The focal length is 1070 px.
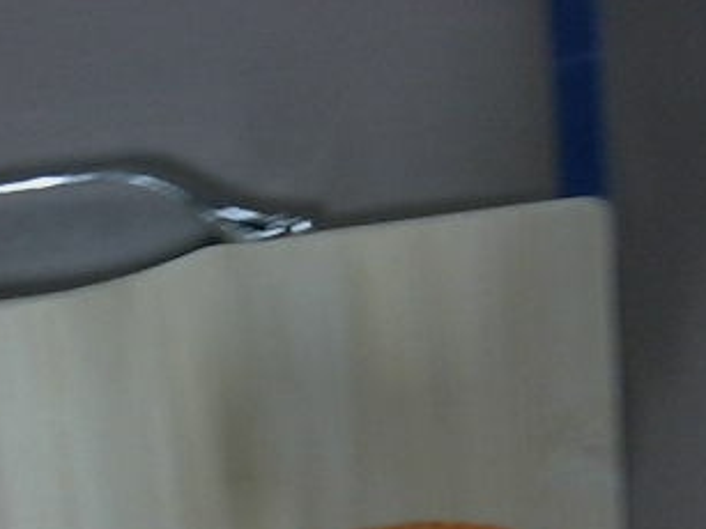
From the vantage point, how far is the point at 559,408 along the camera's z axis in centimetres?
21.5

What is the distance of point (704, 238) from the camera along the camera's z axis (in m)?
0.23

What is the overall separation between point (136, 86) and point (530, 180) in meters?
0.08

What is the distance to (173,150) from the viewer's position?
22.5cm

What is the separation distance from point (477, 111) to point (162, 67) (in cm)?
6.5

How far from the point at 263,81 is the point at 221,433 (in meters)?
0.07

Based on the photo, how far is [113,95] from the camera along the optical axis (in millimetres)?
224

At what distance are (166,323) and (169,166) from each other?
3.4 cm

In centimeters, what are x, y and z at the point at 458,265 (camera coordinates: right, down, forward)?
(2.1, 0.0, 21.3)

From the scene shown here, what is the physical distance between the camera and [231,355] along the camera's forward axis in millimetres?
213

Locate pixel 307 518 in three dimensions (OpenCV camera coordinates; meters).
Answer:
(-0.009, 0.052, 0.216)

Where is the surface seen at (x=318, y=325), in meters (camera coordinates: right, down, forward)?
(-0.007, 0.012, 0.213)

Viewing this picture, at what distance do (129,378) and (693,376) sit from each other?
0.391 feet

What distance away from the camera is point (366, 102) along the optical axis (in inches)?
8.83

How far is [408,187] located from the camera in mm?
225

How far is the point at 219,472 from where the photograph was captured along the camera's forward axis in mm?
215

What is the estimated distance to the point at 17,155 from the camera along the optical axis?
0.22 metres
